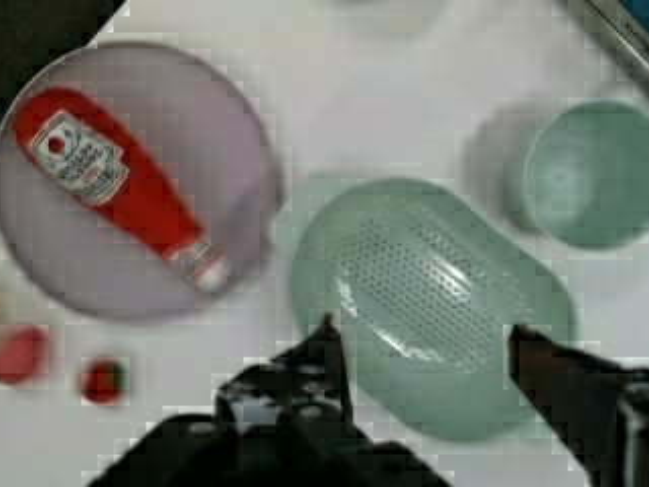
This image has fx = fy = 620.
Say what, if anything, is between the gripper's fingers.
A green colander
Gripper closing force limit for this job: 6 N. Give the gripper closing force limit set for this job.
The gripper closing force limit is 6 N.
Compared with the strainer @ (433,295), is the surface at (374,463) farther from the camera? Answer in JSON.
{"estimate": false}
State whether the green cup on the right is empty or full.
Empty
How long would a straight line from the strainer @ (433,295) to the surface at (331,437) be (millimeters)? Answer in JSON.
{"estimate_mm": 431}
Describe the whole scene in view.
A white surface holds a lilac plate with a red ketchup bottle lying on it, a green perforated strainer and a green cup. Two small red items sit at the lower left, one of them with a bit of green. Black gripper fingers reach in from the bottom of the view.
